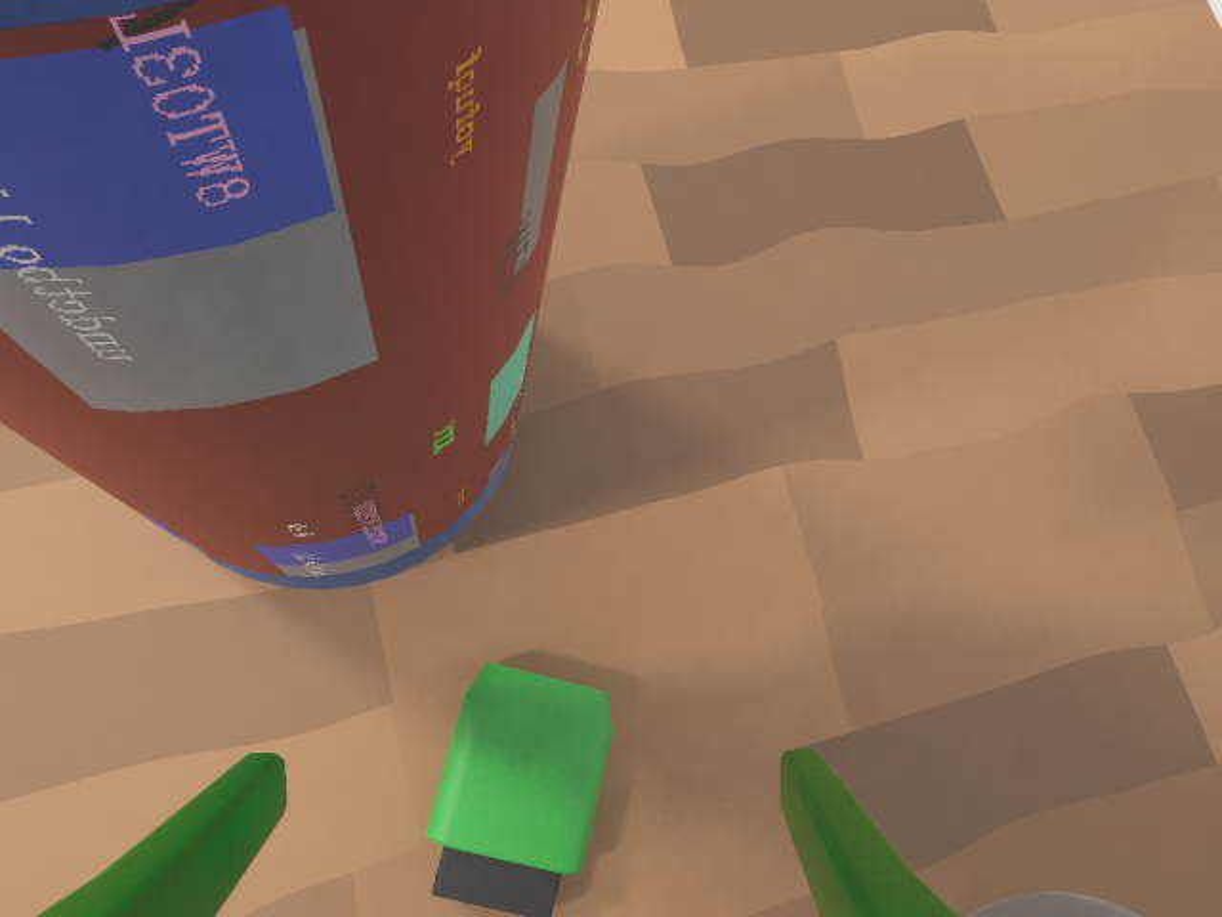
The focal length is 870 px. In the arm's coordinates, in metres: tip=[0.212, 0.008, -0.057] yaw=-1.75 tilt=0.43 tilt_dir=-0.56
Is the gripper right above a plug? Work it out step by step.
Plug: at (518, 789)
Going straight down, the gripper lands at: (515, 767)
Error right in the picture ≈ 0.001 m
Error up in the picture ≈ -0.003 m
Picture right, in the arm's axes = (cos(yaw), sin(yaw)) = (cos(-1.75), sin(-1.75)) = (-0.178, -0.984)
Picture up, in the arm's axes = (-sin(yaw), cos(yaw)) = (0.984, -0.178)
Move = error right × picture right + error up × picture up = 0.001 × (-0.178, -0.984) + (-0.003) × (0.984, -0.178) = (-0.003, 0.000) m
Target = tip + move = (0.212, 0.008) + (-0.003, 0.000) = (0.209, 0.008) m
Length of the move = √((-0.003)² + 0.000²) = 0.003 m
Lined up (within 0.02 m)? 0.003 < 0.02, so yes
